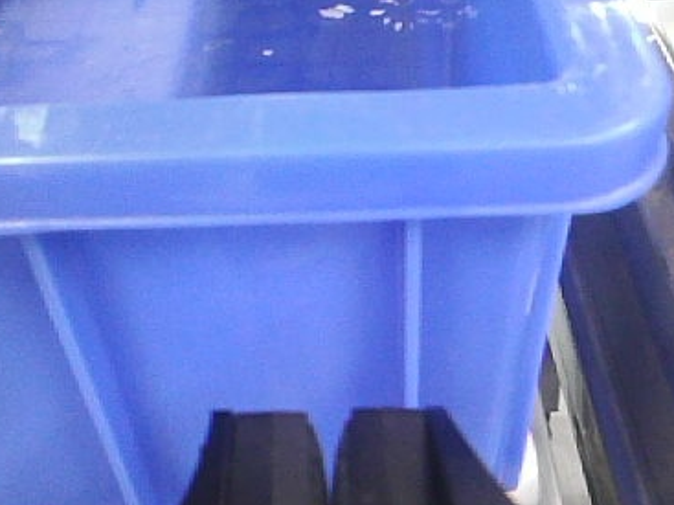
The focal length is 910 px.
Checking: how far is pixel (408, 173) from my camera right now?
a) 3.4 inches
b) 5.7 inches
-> b) 5.7 inches
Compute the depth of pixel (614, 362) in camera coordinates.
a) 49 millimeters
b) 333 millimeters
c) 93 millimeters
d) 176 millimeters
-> b) 333 millimeters
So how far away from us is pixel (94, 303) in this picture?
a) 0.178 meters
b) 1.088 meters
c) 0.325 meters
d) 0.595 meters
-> a) 0.178 meters
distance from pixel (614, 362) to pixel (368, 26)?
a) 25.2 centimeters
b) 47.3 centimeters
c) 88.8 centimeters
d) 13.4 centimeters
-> a) 25.2 centimeters
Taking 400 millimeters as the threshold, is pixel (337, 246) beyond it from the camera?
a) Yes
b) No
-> b) No
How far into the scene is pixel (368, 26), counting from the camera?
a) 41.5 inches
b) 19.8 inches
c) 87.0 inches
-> b) 19.8 inches
